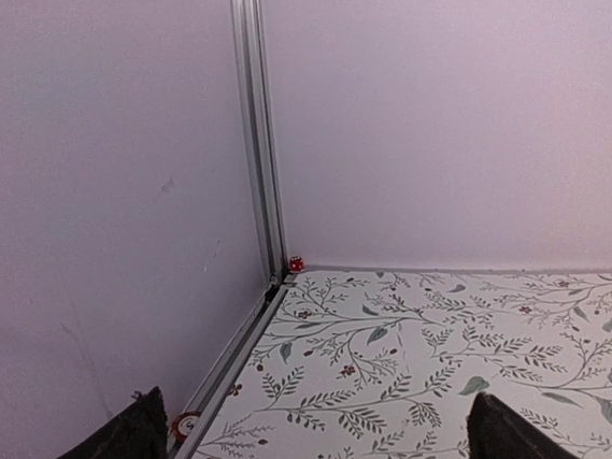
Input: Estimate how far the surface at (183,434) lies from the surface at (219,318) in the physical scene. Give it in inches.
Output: 6.5 inches
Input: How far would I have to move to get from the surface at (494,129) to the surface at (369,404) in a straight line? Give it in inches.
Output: 14.4 inches
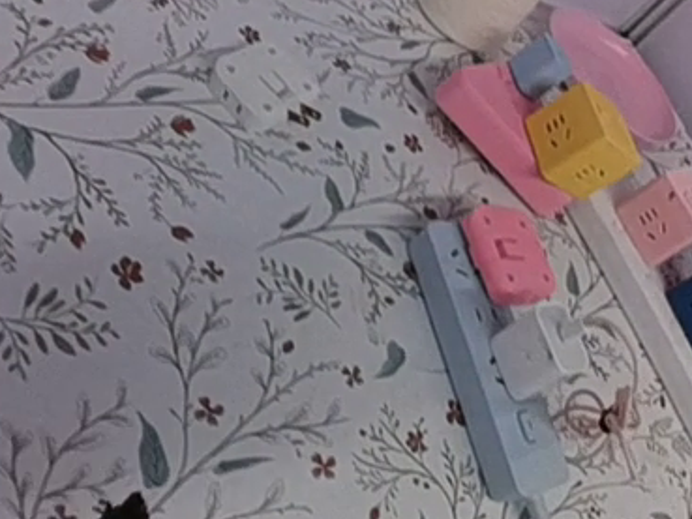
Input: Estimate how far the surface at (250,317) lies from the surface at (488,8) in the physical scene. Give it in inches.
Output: 14.1 inches
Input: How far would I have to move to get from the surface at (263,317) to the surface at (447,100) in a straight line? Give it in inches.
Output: 8.8 inches
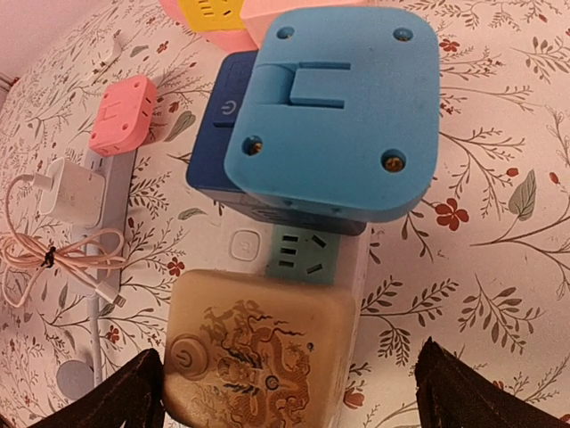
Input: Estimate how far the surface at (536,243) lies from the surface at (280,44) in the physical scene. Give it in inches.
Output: 6.6 inches
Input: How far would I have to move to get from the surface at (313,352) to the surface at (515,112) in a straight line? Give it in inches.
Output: 7.4 inches
